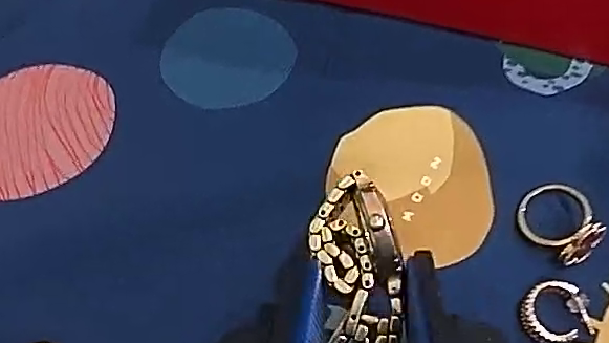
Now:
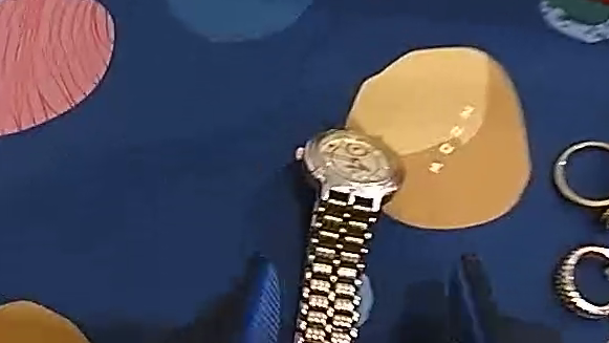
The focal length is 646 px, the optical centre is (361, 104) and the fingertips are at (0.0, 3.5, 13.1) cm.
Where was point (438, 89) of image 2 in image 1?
[408, 144]
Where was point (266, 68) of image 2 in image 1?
[252, 132]
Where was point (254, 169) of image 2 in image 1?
[244, 223]
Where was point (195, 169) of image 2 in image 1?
[191, 225]
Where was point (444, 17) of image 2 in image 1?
[413, 78]
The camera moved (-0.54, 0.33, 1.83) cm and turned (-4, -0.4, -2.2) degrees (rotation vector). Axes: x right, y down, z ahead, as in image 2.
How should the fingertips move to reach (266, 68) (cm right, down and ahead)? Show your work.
Match in image 1: (252, 132)
Lens distortion: small
With the camera's turn undone = (252, 132) rotated by (4, 0.4, 2.2) degrees = (257, 83)
Parallax in y = 83 - 68 = 15 px
Pixels from centre = 83 - 104 = -21 px
Depth = (focal length * move down - pixels from centre * move ahead) / parallax = (646 * 0.33 - (-21) * 1.83) / 15 = (213.18 - (-38.43)) / 15 = 251.61 / 15 = 16.8 cm
Right of the camera = (x - centre x) * depth / focal length = (266 - 361) * 16.8 / 646 = -2.5 cm
Down from the camera = (y - centre y) * depth / focal length = (68 - 104) * 16.8 / 646 = -0.9 cm
Offset = (right, down, depth) - fingertips = (-2.5, -0.9, 16.8) - (0.0, 3.5, 13.1) = (-2.5, -4.4, 3.7) cm
Would closing now pinch that exact spot? no
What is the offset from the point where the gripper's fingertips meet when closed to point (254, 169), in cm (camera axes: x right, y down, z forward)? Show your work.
Match in image 1: (244, 223)
Lens distortion: small
With the camera's turn undone = (244, 223) rotated by (4, 0.4, 2.2) degrees = (246, 172)
Parallax in x = 246 - 254 = -8 px, too small to triangulate
Depth by eye ~ 14.5 cm
Right of the camera = (x - centre x) * depth / focal length = (254 - 361) * 14.5 / 646 = -2.4 cm
Down from the camera = (y - centre y) * depth / focal length = (169 - 104) * 14.5 / 646 = 1.5 cm
Offset = (right, down, depth) - fingertips = (-2.4, 1.5, 14.5) - (0.0, 3.5, 13.1) = (-2.4, -2.0, 1.4) cm
Would closing now pinch that exact spot? no
